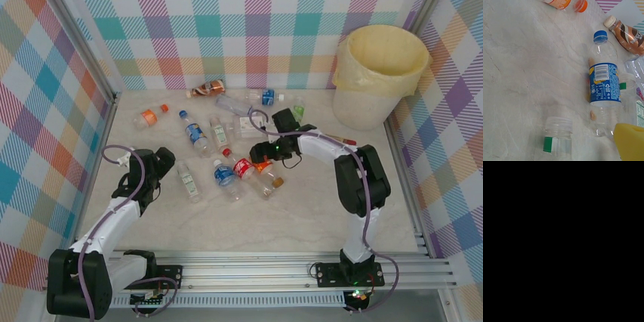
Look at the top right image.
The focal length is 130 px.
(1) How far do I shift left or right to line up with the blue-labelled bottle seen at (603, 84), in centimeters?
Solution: I'd say 10.7 cm right.
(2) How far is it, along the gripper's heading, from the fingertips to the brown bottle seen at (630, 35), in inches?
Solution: Around 13.1 in to go.
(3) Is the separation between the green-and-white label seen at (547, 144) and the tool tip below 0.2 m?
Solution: yes
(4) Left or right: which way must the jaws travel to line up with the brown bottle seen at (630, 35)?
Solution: The brown bottle seen at (630, 35)? right.
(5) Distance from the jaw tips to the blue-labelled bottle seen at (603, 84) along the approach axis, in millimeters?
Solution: 150 mm.
